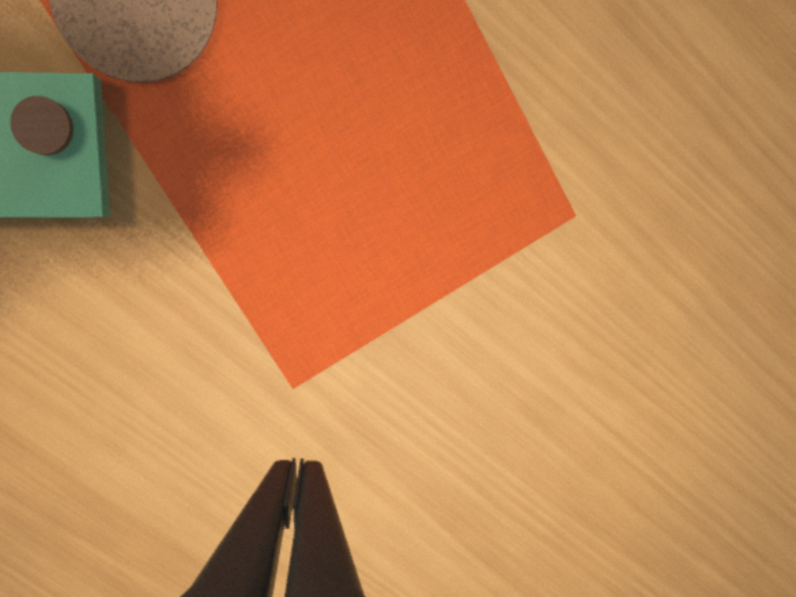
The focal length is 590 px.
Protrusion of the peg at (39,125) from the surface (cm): 0.7 centimeters
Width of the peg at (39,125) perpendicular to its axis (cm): 3.5 centimeters
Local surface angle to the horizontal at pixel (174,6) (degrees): 0 deg
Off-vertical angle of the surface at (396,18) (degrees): 90 deg
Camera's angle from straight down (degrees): 11 deg
